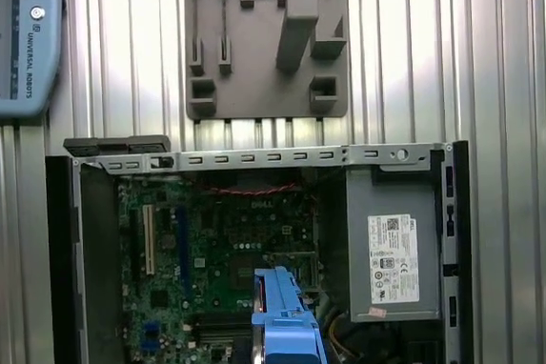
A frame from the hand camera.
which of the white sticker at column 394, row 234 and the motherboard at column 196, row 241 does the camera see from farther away the motherboard
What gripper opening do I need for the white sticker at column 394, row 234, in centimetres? 4.1 centimetres
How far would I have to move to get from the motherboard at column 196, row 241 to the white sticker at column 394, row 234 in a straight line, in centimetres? 24.1 centimetres
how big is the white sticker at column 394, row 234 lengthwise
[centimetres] 7.7 centimetres
